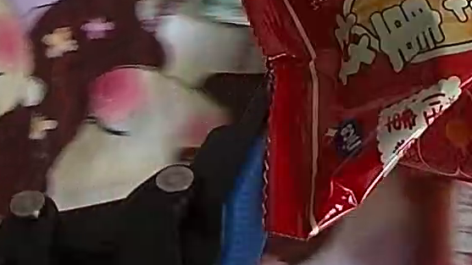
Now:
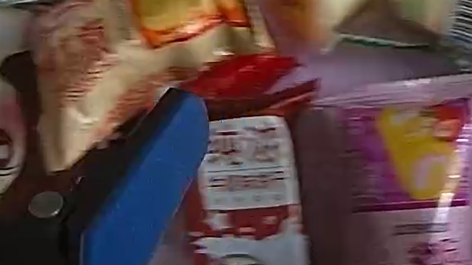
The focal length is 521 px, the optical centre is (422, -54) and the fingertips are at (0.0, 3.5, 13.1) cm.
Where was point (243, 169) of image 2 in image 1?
out of view
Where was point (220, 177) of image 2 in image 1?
[470, 224]
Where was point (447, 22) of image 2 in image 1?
out of view
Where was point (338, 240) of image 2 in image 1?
out of view
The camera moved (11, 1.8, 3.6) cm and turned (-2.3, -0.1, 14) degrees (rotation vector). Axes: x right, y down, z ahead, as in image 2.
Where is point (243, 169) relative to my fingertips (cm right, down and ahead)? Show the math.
Match in image 1: out of view, so can't triangulate
Estimated depth ≈ 15.2 cm
Right of the camera ≈ -5.8 cm
Down from the camera ≈ 7.3 cm
Offset = (right, down, depth) - fingertips = (-5.8, 7.3, 15.2) - (0.0, 3.5, 13.1) = (-5.8, 3.8, 2.1) cm
Between the fingers? no
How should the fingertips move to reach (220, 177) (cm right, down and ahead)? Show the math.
Match in image 1: (470, 224)
Lens distortion: too large to triangulate
Estimated depth ≈ 14.9 cm
Right of the camera ≈ -6.6 cm
Down from the camera ≈ 7.5 cm
Offset = (right, down, depth) - fingertips = (-6.6, 7.5, 14.9) - (0.0, 3.5, 13.1) = (-6.6, 4.0, 1.8) cm
Between the fingers? no
